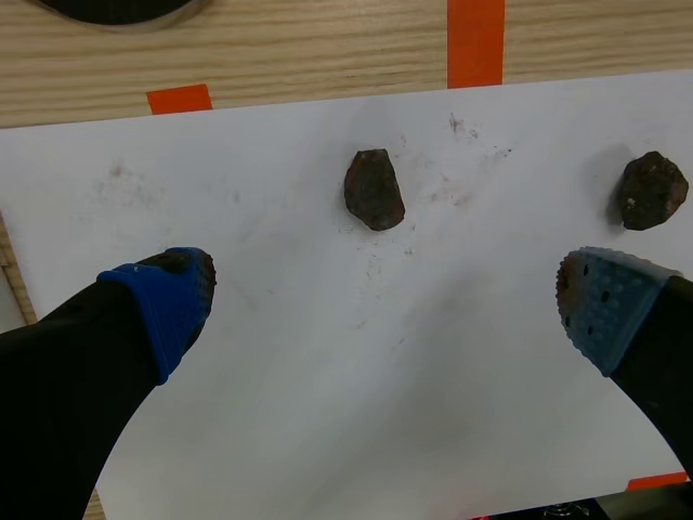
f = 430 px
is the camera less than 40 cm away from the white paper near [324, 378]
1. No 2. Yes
2. Yes
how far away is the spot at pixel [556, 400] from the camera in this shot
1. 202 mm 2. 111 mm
1. 202 mm
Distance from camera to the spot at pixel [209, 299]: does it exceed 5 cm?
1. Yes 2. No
1. Yes
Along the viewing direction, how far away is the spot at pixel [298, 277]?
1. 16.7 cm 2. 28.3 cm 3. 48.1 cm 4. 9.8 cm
1. 16.7 cm
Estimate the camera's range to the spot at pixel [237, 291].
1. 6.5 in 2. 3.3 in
1. 6.5 in
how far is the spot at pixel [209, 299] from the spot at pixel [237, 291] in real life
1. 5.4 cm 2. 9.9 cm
1. 5.4 cm
